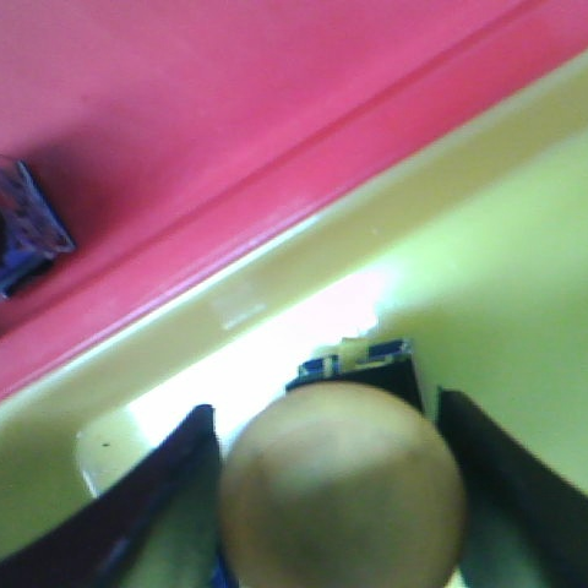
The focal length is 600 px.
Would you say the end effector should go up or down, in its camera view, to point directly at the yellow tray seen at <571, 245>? Go up.
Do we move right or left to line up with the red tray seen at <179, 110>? Going by the photo, left.
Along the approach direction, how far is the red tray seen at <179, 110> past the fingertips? Around 3.3 inches to go.
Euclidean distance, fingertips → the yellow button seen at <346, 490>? 1.0 inches in a straight line.
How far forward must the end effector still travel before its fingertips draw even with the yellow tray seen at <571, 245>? Approx. 2.1 inches.
